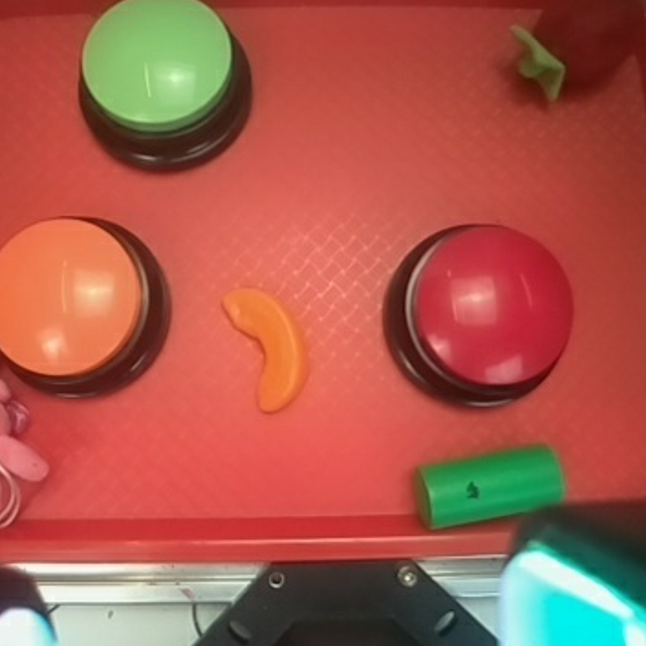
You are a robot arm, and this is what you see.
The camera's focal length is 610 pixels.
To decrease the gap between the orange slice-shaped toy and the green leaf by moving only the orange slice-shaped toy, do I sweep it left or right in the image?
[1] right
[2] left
1
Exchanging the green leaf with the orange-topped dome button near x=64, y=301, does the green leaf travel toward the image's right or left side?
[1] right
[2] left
2
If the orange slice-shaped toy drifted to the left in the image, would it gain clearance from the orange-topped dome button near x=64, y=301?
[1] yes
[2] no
2
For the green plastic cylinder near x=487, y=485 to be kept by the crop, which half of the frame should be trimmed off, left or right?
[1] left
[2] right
1
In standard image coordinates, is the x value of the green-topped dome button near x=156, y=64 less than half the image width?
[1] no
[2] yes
2
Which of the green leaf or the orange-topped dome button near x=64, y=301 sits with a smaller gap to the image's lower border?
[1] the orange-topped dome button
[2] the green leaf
1
